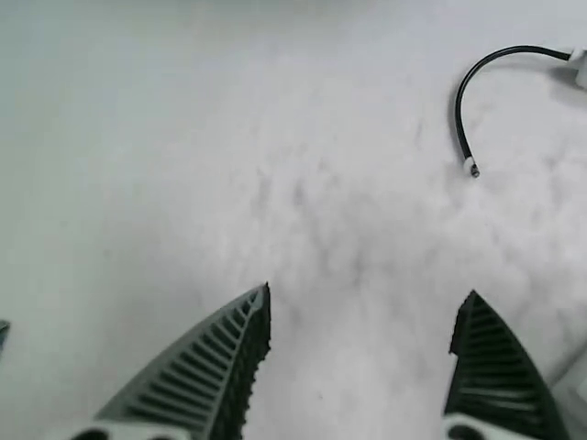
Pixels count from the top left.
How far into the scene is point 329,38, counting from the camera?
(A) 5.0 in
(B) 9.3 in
B
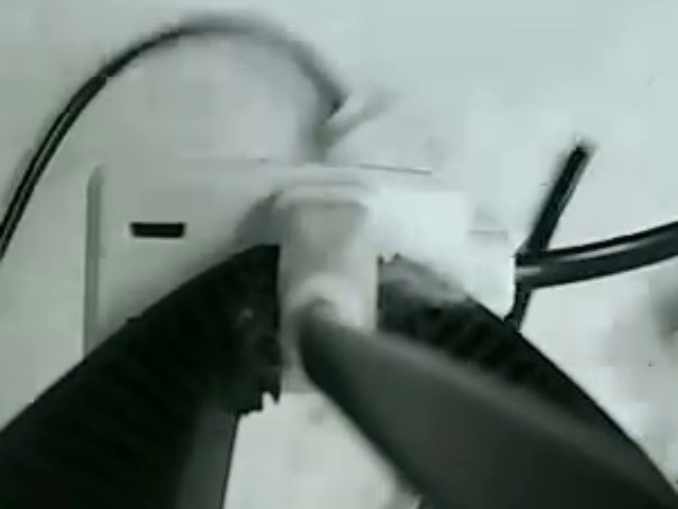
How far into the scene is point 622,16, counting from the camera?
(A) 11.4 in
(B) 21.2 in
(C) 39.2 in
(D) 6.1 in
A
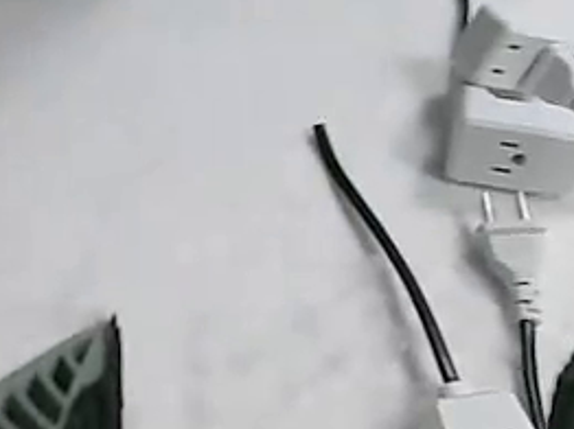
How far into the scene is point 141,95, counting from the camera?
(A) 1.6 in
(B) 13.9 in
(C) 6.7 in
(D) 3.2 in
B
